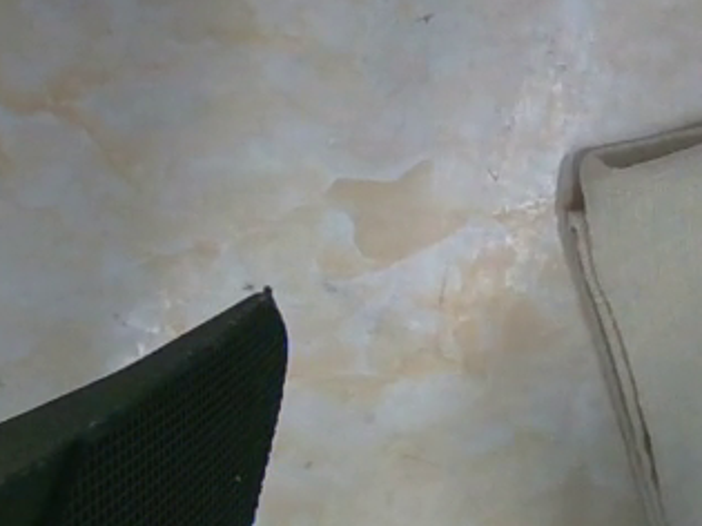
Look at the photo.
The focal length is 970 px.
sensor-to-point 337,317 distance ... 0.293 metres
point 351,239 camera distance ... 0.285 metres
Distance (point 32,119, point 304,511) ... 0.140 metres
point 640,128 z-depth ... 0.292 metres
